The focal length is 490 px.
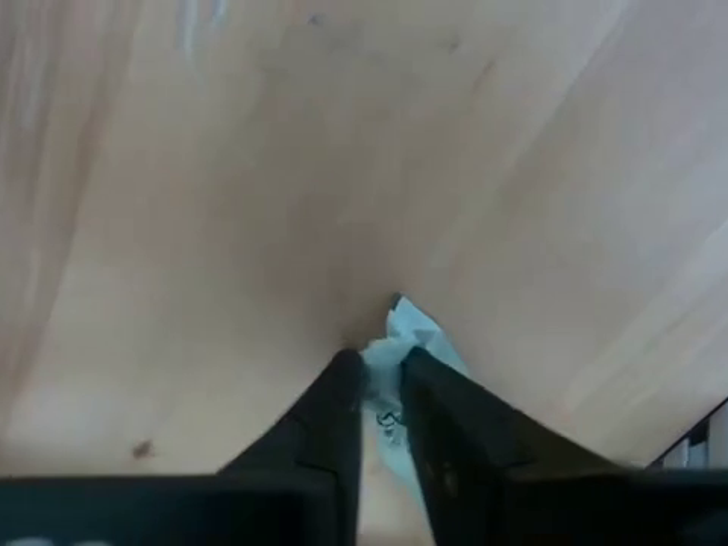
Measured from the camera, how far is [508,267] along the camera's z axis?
0.095 metres

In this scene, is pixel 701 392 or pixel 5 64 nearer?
pixel 5 64

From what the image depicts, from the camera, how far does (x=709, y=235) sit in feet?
0.320

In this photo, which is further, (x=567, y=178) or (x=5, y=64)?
(x=567, y=178)

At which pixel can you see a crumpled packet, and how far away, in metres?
(408, 329), 0.098 metres

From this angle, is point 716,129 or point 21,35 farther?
point 716,129

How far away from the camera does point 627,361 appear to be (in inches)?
4.41

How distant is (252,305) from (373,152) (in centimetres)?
3.6

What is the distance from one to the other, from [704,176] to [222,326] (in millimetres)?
92

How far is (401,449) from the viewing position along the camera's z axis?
0.370 ft

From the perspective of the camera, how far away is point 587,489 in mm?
42

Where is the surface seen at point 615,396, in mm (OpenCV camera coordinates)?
(58, 29, 117)

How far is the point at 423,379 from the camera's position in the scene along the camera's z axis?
8.9 centimetres

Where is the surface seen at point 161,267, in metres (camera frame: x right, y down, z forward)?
(-0.036, -0.001, 0.085)

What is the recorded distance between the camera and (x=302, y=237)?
0.086 metres

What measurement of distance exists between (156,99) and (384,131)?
3.5 cm

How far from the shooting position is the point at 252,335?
0.095 meters

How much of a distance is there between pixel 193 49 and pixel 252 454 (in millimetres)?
57
